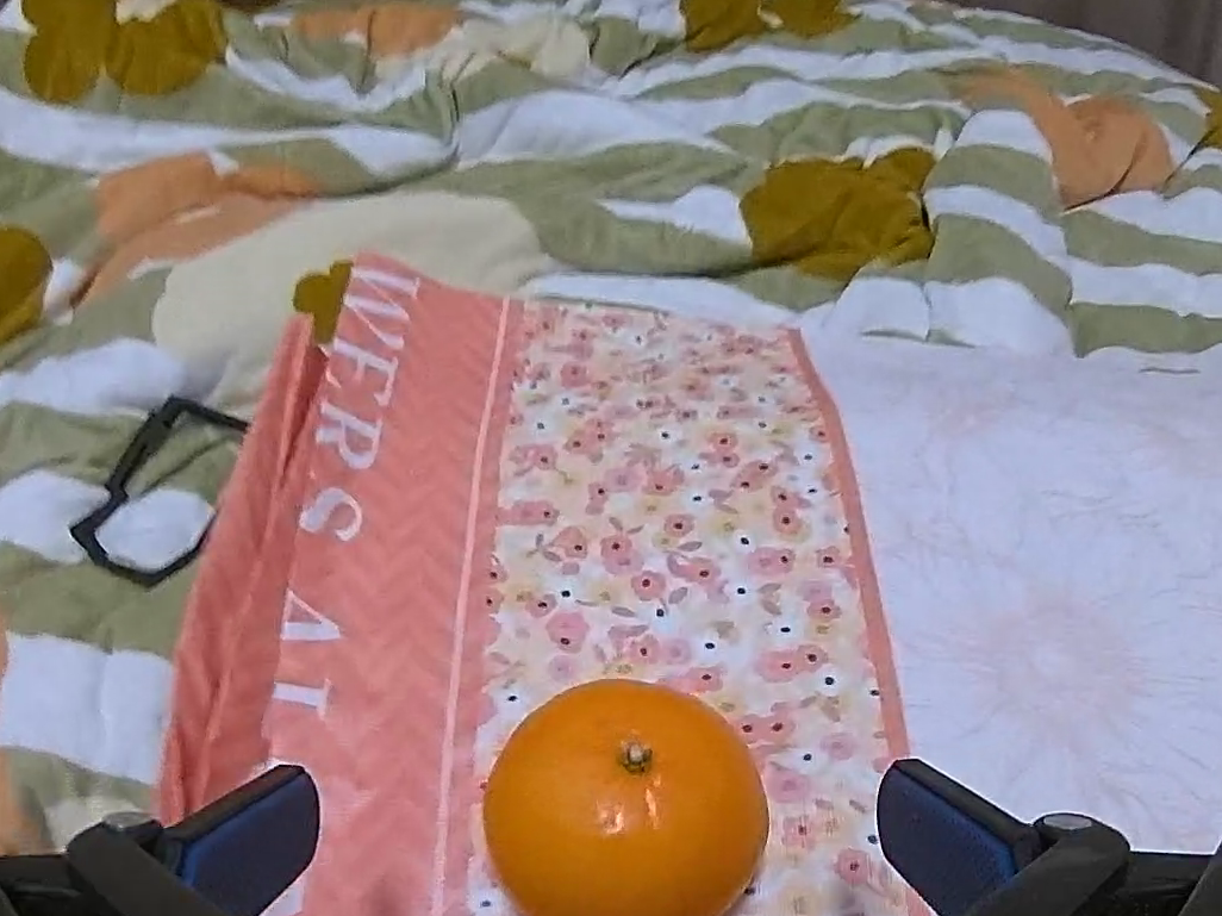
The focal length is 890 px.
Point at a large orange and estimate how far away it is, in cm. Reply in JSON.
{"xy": [628, 818], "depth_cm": 16.5}
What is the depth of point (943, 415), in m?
0.283
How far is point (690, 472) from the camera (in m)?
0.269
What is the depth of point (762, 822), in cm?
18.1
